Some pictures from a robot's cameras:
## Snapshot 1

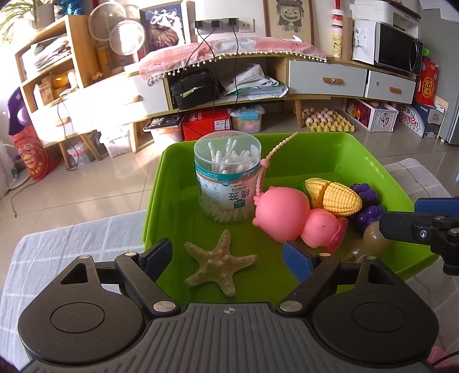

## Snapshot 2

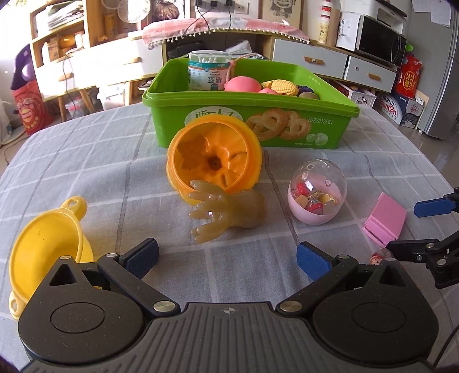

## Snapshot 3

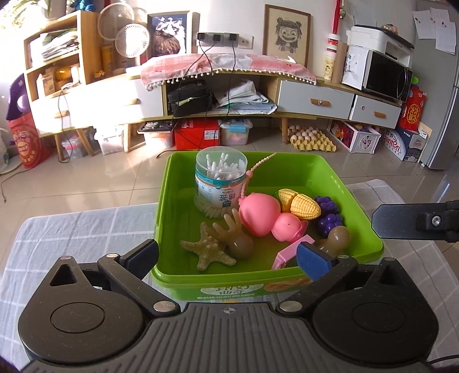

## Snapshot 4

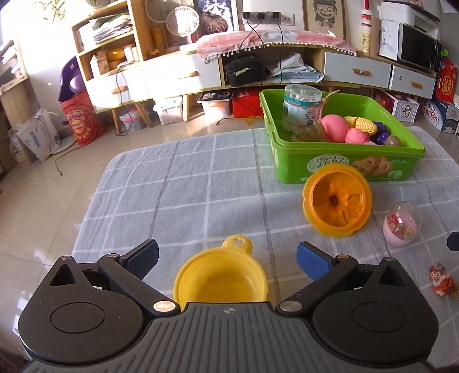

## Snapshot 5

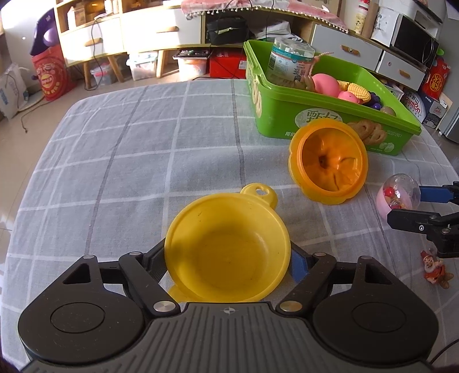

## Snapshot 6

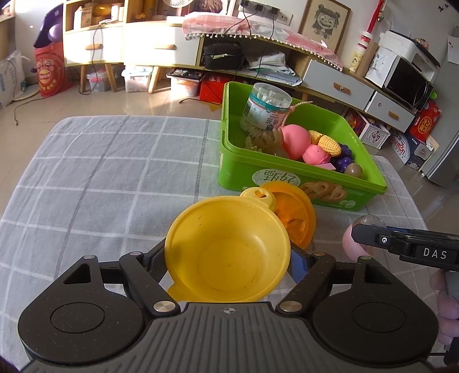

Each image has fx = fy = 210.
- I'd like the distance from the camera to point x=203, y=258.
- ~13.7 cm
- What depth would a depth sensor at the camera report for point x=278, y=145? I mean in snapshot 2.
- ~24.8 cm
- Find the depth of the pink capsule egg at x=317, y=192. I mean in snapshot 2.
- ~15.3 cm
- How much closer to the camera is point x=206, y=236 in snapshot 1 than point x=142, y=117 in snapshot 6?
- 10.4 cm
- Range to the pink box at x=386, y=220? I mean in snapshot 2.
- ~16.4 cm
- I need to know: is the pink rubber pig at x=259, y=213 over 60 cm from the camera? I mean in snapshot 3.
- no
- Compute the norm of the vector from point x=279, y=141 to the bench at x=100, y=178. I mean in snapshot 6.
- ~24.7 cm
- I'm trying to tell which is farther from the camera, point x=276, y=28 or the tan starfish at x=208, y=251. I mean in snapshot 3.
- point x=276, y=28
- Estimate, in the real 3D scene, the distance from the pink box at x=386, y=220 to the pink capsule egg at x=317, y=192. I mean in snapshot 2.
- ~8.8 cm
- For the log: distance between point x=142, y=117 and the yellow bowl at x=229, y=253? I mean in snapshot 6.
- ~29.8 cm
